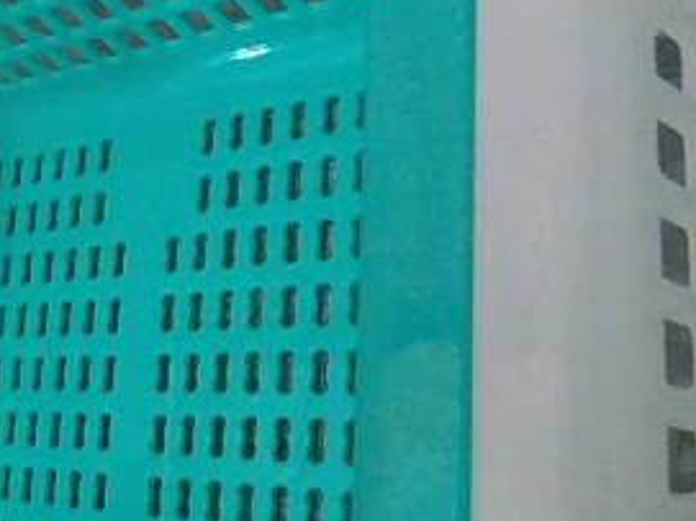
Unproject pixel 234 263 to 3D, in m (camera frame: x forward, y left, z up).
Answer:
(0.242, 0.028, -0.001)

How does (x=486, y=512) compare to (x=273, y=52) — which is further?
(x=273, y=52)

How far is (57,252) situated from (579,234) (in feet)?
0.669

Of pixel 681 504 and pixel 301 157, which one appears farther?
pixel 301 157

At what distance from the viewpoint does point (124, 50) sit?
0.258 metres

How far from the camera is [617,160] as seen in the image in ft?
0.328

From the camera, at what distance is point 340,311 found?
8.86 inches

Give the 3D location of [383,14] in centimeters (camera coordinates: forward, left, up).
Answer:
(11.3, -0.4, 2.7)

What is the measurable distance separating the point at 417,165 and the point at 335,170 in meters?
0.131

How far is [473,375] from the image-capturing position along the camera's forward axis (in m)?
0.098

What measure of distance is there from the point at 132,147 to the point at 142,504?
3.72 inches

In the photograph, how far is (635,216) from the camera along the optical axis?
102 mm

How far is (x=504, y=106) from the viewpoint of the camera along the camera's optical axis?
0.334 feet

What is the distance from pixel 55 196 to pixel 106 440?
7.2 centimetres

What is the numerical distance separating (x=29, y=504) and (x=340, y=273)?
0.360 feet

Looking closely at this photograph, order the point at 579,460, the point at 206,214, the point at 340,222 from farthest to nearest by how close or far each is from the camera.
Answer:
the point at 206,214 → the point at 340,222 → the point at 579,460

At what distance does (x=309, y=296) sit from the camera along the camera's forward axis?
231mm

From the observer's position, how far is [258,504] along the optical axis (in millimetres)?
227

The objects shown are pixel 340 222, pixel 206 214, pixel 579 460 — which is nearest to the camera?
pixel 579 460

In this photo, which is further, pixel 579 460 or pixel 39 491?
pixel 39 491

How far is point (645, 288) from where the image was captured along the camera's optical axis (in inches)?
4.02

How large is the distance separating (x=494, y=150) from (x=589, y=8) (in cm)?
1.6

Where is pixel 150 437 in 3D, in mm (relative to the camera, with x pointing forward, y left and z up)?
(245, 49, -44)
